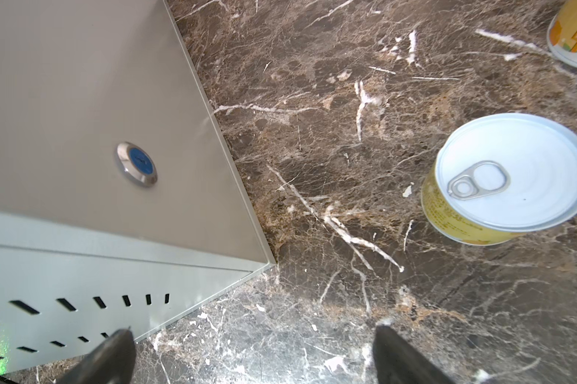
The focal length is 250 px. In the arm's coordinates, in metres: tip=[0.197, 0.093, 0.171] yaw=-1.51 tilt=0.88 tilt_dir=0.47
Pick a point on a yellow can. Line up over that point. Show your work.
Yellow can: pixel (511, 180)
Spot straight below the gripper: (326, 309)
Error right in the image: about 0.132 m
Error up in the image: about 0.077 m
Image right, in the arm's axes = (cos(yaw), sin(yaw)) = (cos(-1.51), sin(-1.51)) = (0.061, -0.998)
Image up, in the arm's axes = (-sin(yaw), cos(yaw)) = (0.998, 0.061)
Move = error right * image right + error up * image up = 0.132 * (0.061, -0.998) + 0.077 * (0.998, 0.061) = (0.085, -0.127) m
New position = tip + move = (0.197, 0.093) + (0.085, -0.127) = (0.282, -0.034) m
Length of the move = sqrt(0.085^2 + (-0.127)^2) = 0.153 m
Lined up to begin with (within 0.02 m)? 0.153 >= 0.02, so no
